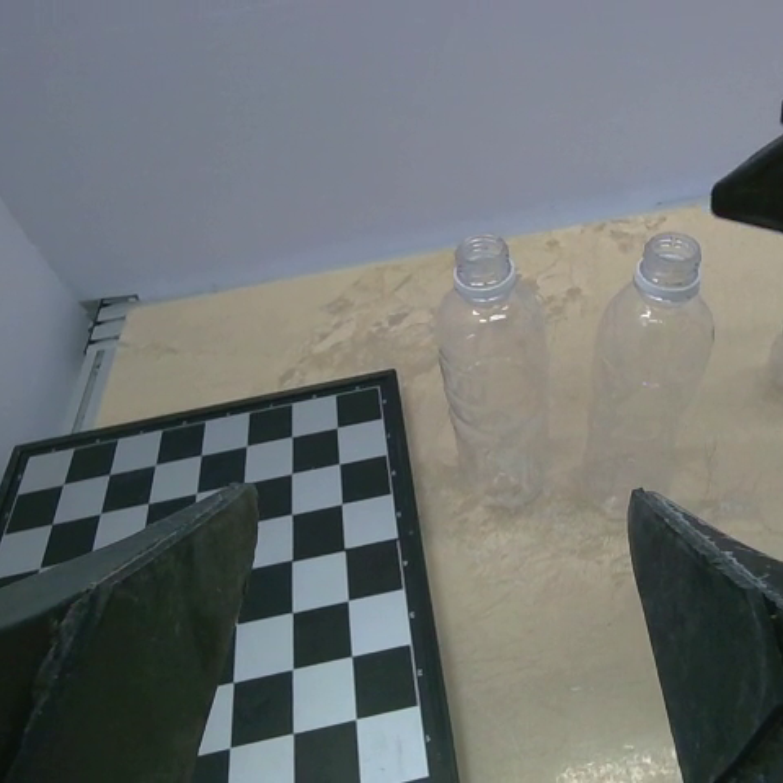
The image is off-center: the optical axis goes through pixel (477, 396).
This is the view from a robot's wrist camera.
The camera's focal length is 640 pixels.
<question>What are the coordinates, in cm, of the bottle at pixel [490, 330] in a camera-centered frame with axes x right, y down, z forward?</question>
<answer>(0.7, -3.5, 33.5)</answer>
